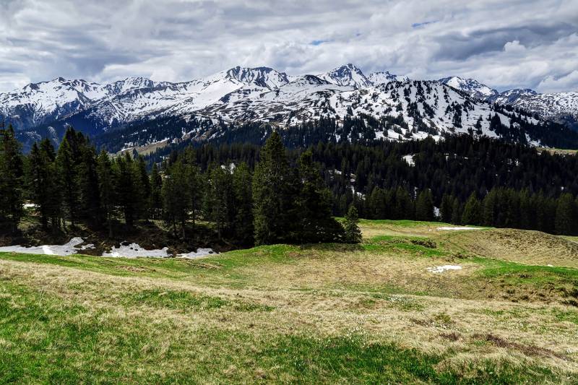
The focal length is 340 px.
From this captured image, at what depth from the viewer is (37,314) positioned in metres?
15.3

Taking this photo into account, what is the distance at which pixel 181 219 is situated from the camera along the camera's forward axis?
68.7 metres

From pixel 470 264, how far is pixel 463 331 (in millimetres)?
22974

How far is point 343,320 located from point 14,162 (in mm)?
68724

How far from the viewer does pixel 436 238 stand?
5528 centimetres

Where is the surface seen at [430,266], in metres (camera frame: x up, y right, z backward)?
(-8.24, 15.88, -37.66)

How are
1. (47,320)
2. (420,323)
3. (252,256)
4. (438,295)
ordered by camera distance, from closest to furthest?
(47,320)
(420,323)
(438,295)
(252,256)

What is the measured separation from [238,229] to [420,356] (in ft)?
193

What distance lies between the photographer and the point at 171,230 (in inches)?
2805

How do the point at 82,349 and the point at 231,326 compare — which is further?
the point at 231,326

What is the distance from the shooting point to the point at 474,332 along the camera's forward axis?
17.2 m

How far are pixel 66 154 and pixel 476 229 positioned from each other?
7726 centimetres

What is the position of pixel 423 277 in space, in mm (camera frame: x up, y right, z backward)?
(-8600, 13708, -34250)

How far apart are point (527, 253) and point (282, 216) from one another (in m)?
37.4

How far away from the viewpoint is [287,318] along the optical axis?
18703 mm

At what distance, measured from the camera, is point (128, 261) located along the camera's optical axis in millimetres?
35344

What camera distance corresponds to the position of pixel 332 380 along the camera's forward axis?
1201 centimetres

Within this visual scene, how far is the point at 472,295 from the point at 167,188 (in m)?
55.9

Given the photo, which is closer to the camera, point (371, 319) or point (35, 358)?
point (35, 358)

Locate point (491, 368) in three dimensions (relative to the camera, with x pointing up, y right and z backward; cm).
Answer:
(-662, 764, -1269)

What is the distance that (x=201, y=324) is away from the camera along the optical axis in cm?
1652

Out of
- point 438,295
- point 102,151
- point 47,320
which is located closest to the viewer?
point 47,320
